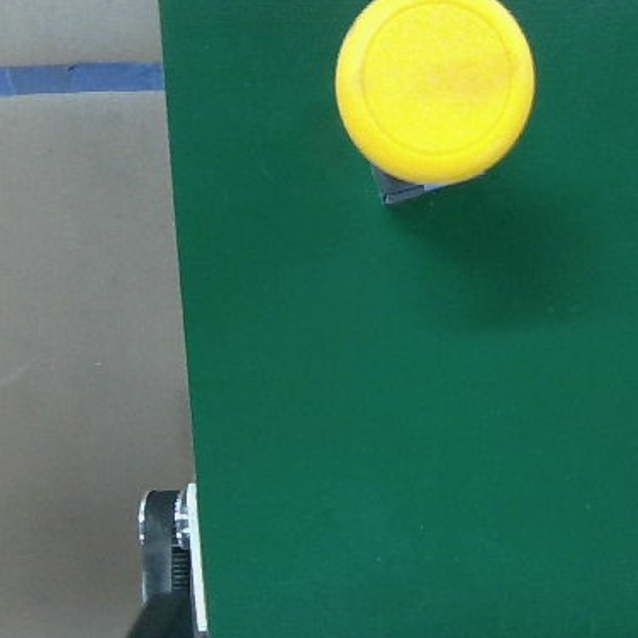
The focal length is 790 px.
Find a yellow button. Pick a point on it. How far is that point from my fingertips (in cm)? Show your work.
Where the fingertips would meet: at (428, 604), depth ~ 16.0 cm
Yellow button: at (436, 78), depth ~ 14.8 cm
Forward = object depth - fingertip depth = 14.8 - 16.0 = -1.2 cm
Right of the fingertips ~ 0.1 cm
Down from the fingertips ~ -10.3 cm
Total distance = sqrt(forward**2 + right**2 + down**2) = sqrt((-1.2)**2 + 0.1**2 + (-10.3)**2) = 10.4 cm
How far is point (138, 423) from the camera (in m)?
0.307
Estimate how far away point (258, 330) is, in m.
0.227
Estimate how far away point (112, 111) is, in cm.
29.1
